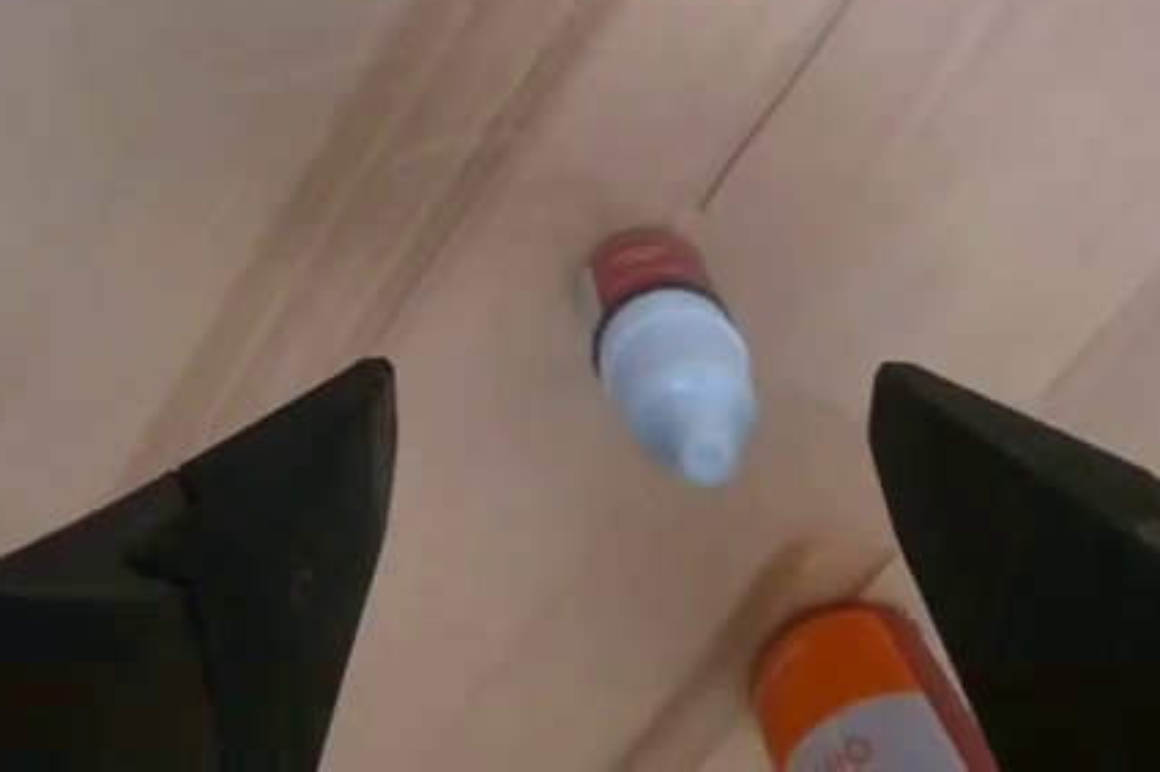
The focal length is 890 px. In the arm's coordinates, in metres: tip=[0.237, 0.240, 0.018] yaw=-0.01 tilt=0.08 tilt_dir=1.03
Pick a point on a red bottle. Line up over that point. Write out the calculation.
Red bottle: pixel (663, 351)
Where the gripper would land: (640, 433)
Offset right in the picture ≈ 0.003 m
Offset up in the picture ≈ 0.011 m
Picture right, in the arm's axes = (cos(yaw), sin(yaw)) = (cos(-0.01), sin(-0.01)) = (1.000, -0.010)
Picture up, in the arm's axes = (-sin(yaw), cos(yaw)) = (0.010, 1.000)
Move = offset right · picture right + offset up · picture up = 0.003 · (1.000, -0.010) + 0.011 · (0.010, 1.000) = (0.003, 0.011) m
Goal = tip + move = (0.237, 0.240) + (0.003, 0.011) = (0.240, 0.251) m
Distance to move = √(0.003² + 0.011²) = 0.011 m
Lined up before the move (within 0.02 m)? 0.011 < 0.02, so yes
